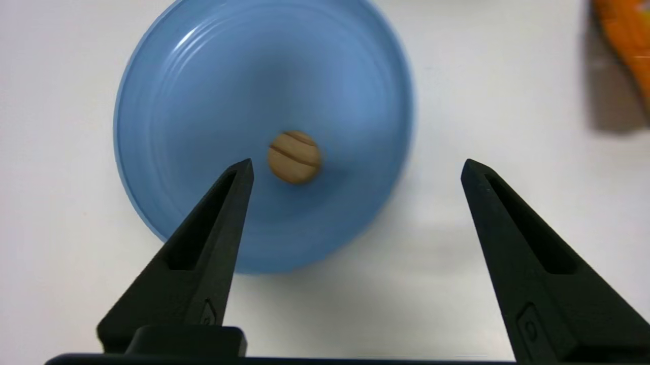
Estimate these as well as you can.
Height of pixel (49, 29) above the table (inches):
0
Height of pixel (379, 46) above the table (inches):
1
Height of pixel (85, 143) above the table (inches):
0
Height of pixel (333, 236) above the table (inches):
1
